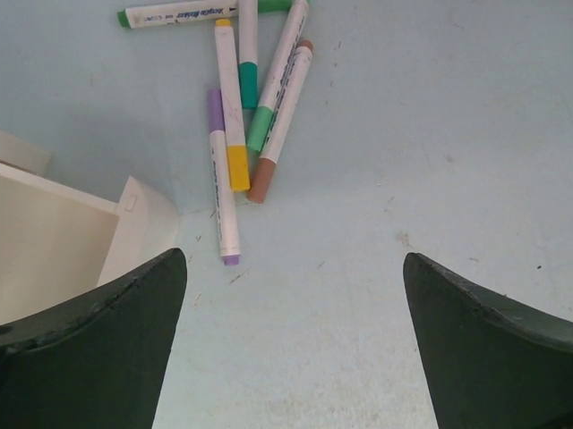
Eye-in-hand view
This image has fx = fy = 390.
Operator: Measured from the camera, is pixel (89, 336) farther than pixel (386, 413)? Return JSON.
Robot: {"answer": false}
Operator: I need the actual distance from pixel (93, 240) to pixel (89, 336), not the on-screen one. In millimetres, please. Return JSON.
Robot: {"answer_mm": 192}
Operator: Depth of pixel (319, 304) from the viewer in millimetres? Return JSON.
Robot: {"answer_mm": 269}
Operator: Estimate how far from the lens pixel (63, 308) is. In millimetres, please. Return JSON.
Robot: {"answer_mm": 93}
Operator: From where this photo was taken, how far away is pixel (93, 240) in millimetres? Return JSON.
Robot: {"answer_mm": 256}
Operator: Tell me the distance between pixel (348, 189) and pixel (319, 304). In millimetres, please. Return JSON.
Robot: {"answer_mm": 85}
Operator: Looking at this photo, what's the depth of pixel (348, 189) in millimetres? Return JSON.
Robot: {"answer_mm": 278}
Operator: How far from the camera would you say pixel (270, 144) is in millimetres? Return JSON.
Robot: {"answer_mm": 269}
